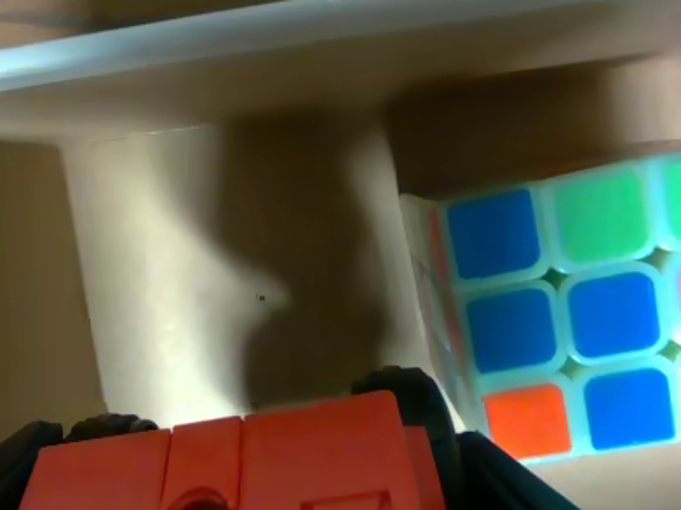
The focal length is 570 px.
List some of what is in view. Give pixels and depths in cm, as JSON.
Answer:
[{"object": "red toy vehicle", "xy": [242, 496], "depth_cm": 6.6}, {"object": "colour cube", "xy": [606, 296], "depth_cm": 11.4}]

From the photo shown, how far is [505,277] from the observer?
0.11 m

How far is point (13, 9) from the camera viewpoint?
158mm

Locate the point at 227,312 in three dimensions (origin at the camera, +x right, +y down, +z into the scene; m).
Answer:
(-0.035, 0.018, 0.172)

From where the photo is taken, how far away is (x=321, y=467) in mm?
69

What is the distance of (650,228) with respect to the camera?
0.11 meters

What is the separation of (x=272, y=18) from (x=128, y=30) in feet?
0.06

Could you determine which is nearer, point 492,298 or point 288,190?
point 492,298

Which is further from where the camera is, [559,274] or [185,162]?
[185,162]

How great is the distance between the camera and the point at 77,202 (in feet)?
0.54

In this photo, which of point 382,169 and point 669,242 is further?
point 382,169

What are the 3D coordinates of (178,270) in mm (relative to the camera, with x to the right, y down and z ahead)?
(-50, 5, 170)

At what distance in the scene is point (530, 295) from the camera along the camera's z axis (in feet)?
0.37

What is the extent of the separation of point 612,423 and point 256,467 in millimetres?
80

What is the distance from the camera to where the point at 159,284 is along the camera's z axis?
0.558 ft

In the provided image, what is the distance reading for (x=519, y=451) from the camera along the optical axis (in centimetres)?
11.8

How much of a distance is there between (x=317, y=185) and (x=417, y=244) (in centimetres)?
3.7

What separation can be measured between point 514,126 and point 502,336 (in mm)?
76
